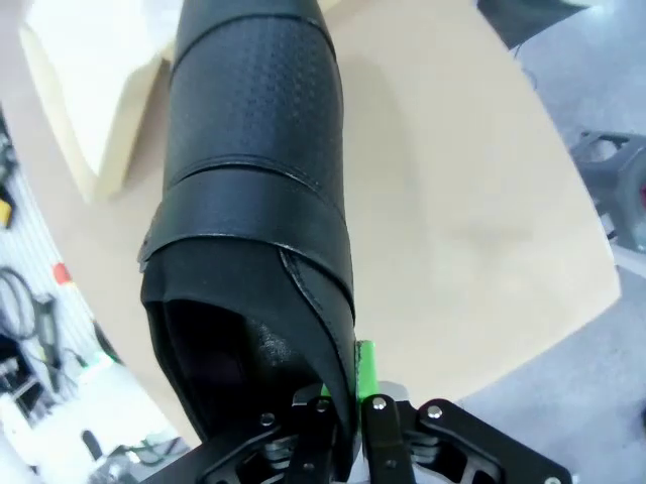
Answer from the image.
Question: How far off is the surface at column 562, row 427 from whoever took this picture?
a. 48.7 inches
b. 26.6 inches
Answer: a.

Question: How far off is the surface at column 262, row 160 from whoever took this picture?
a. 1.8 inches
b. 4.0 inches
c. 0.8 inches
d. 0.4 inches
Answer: b.

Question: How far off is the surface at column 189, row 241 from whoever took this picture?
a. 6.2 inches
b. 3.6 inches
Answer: b.

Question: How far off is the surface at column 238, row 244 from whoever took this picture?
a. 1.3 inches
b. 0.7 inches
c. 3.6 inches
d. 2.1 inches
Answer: c.

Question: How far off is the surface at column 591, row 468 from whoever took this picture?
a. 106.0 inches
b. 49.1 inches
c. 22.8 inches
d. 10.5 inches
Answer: b.

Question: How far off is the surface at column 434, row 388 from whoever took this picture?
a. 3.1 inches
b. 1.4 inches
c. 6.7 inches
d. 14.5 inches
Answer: d.

